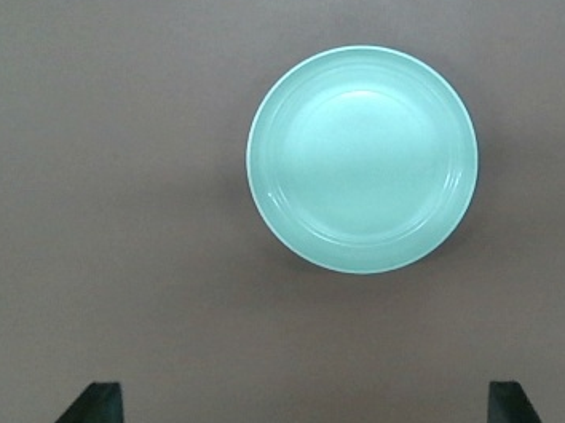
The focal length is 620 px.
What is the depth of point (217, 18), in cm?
53.8
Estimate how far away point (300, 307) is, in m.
0.58
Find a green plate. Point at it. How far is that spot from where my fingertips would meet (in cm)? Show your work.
Where the fingertips would meet: at (307, 395), depth ≈ 16.4 cm
Green plate: at (361, 154), depth ≈ 54.7 cm
Ahead = object depth − fingertip depth = 54.7 − 16.4 = 38.3 cm
Right of the fingertips ≈ 2.3 cm
Down from the fingertips ≈ -6.9 cm
Straight-line distance = √(ahead² + right² + down²) = √(38.3² + 2.3² + (-6.9)²) = 39.0 cm
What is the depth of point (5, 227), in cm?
57.3
